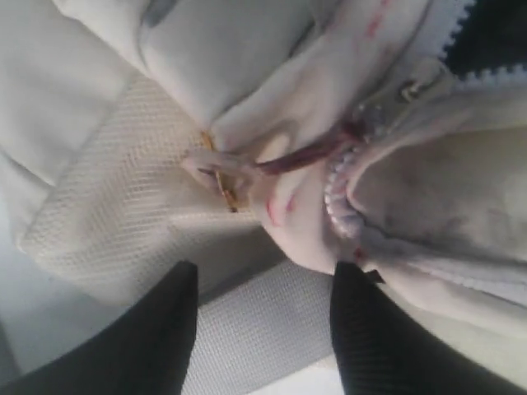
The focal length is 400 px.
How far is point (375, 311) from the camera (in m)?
0.089
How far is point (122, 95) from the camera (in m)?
0.127
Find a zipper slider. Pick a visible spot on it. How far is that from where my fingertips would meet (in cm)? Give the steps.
Where the fingertips would meet: pixel (267, 287), depth ~ 12.0 cm
Zipper slider: pixel (383, 111), depth ~ 9.8 cm
Forward = object depth - fingertip depth = 9.8 - 12.0 = -2.2 cm
Right of the fingertips ~ 2.8 cm
Down from the fingertips ~ -4.8 cm
Total distance = sqrt(forward**2 + right**2 + down**2) = sqrt((-2.2)**2 + 2.8**2 + (-4.8)**2) = 6.0 cm
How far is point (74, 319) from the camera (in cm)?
15.1
